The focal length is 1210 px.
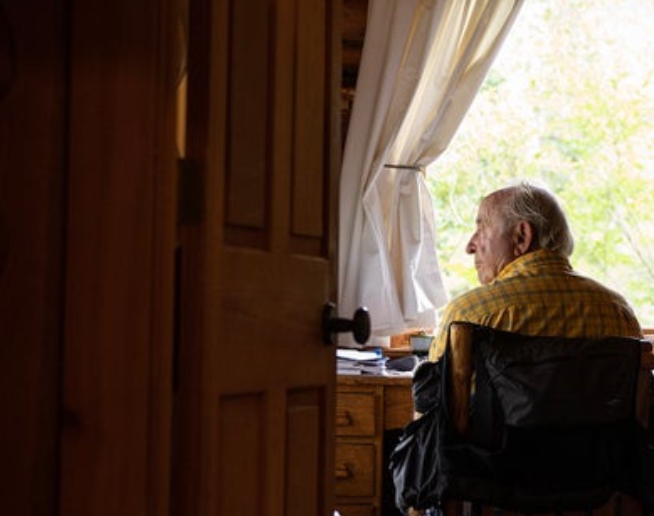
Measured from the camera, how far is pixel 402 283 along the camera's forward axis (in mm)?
4077

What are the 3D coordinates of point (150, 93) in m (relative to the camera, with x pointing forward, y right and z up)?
(1.42, -0.20, 0.19)

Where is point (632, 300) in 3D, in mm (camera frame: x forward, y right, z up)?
(4948, 1276, -175)

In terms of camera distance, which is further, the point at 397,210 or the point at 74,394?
the point at 397,210

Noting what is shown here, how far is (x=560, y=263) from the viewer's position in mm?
3103

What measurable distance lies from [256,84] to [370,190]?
7.74 ft

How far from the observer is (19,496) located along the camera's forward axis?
4.67 feet

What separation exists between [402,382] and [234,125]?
192 cm

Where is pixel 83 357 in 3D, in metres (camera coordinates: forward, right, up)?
(1.42, -0.28, -0.12)

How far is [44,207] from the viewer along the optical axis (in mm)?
1437

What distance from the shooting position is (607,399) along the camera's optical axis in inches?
102

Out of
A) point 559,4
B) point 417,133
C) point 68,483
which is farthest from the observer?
point 559,4

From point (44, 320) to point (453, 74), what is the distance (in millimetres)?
2845

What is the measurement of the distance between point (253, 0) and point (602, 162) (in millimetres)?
3703

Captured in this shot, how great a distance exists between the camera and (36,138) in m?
1.44

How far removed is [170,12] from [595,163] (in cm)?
394

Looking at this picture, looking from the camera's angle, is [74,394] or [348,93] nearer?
[74,394]

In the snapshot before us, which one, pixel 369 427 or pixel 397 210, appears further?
pixel 397 210

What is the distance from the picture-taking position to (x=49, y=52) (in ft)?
4.74

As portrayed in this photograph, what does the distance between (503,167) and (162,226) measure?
3.79m

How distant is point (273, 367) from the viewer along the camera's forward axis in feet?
5.57

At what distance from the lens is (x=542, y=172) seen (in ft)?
17.0

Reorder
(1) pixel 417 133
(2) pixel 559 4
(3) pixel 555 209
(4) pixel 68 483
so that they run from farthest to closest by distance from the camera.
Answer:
(2) pixel 559 4 > (1) pixel 417 133 > (3) pixel 555 209 > (4) pixel 68 483
